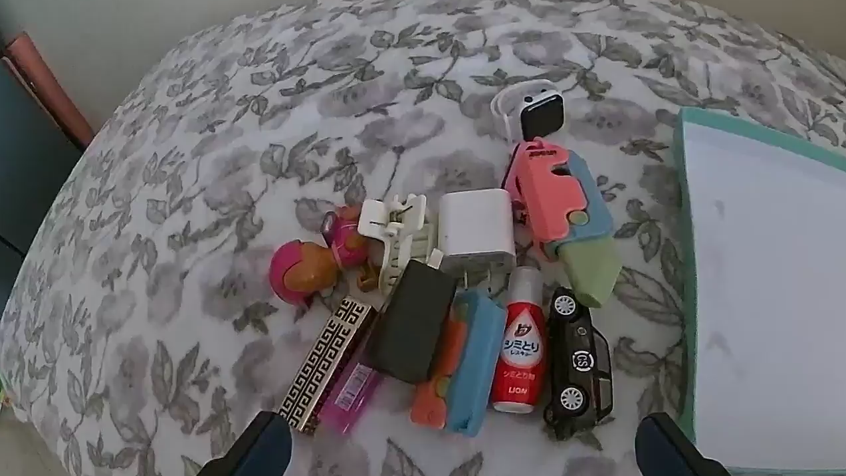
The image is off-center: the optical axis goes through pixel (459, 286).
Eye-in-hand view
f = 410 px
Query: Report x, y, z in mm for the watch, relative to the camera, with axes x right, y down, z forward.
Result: (52, -124, 247)
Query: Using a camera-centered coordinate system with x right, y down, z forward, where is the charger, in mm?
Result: (8, -35, 212)
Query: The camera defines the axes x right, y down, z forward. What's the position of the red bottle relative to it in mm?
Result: (27, 27, 187)
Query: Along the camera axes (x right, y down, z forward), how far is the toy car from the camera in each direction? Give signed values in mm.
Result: (50, 29, 170)
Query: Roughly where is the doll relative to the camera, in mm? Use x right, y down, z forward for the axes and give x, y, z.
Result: (-85, -15, 209)
